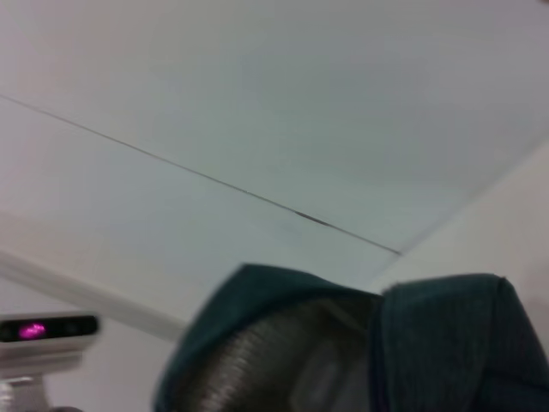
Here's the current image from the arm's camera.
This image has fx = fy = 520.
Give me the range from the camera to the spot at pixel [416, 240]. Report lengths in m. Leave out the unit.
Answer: 0.622
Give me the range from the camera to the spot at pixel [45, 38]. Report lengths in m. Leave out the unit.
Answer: 0.502
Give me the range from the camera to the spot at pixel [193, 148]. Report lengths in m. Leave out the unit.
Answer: 0.593
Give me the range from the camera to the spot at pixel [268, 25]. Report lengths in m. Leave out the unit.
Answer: 0.421
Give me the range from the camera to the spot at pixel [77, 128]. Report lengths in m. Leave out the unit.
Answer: 0.619
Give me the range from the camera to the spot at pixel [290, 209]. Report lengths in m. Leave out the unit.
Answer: 0.639
